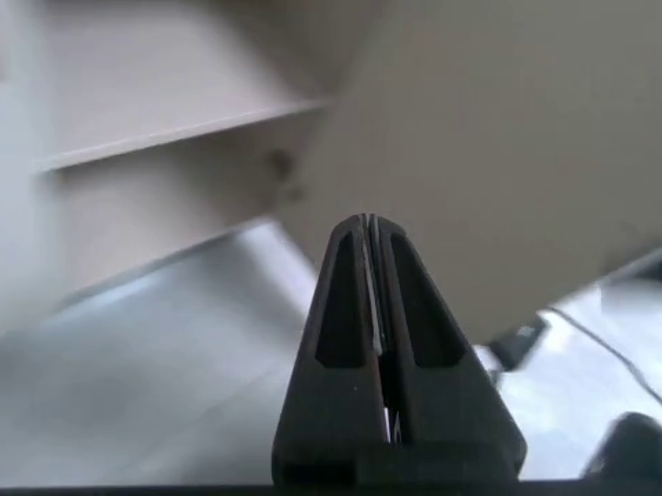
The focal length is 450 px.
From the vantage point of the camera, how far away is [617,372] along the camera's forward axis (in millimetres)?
1235

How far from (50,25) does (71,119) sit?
0.452 ft

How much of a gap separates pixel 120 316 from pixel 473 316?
57.6 cm

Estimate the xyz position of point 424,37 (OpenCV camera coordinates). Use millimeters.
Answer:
(107, -241, 511)

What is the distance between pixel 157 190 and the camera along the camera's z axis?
76.9 cm

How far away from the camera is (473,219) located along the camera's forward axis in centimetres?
57.6

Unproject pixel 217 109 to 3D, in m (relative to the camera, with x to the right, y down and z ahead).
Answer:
(-0.137, -0.168, 0.542)

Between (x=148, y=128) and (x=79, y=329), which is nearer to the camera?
(x=148, y=128)

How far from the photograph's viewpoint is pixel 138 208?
739 millimetres

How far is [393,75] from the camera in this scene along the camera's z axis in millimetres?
557

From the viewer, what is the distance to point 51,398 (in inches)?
25.91

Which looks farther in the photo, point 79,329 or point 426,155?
point 79,329

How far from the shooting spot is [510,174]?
1.703ft

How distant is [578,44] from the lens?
1.382 feet

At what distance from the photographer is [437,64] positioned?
515mm

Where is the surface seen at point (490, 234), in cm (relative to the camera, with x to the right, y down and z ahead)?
(20.4, -1.7, 57.0)

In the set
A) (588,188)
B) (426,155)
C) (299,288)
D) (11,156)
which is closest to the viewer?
(11,156)

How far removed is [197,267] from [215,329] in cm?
12.9

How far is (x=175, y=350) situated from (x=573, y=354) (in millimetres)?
996

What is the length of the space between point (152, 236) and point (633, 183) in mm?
661

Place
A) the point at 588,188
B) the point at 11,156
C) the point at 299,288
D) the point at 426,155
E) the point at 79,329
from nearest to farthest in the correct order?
the point at 11,156, the point at 588,188, the point at 426,155, the point at 79,329, the point at 299,288

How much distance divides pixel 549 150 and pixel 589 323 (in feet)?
3.158
